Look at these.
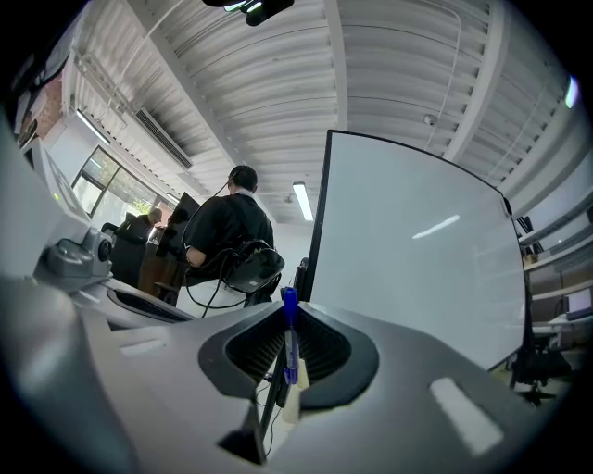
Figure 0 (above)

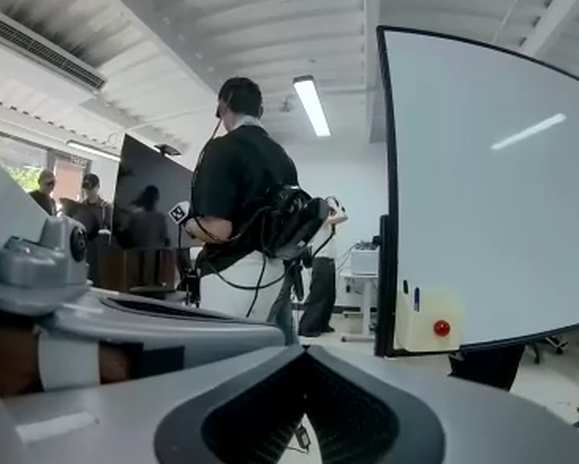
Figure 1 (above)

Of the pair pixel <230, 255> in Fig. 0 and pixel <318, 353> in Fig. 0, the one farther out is pixel <230, 255> in Fig. 0.
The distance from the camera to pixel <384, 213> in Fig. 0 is 344 millimetres.
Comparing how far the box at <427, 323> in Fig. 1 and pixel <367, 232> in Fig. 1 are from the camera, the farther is pixel <367, 232> in Fig. 1.
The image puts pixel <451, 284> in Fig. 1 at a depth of 479 millimetres.
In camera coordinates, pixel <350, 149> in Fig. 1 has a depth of 3616 millimetres.
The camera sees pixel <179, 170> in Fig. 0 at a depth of 2114 millimetres.
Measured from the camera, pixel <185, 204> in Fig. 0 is 1210 millimetres away.
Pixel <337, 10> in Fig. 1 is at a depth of 1471 millimetres.
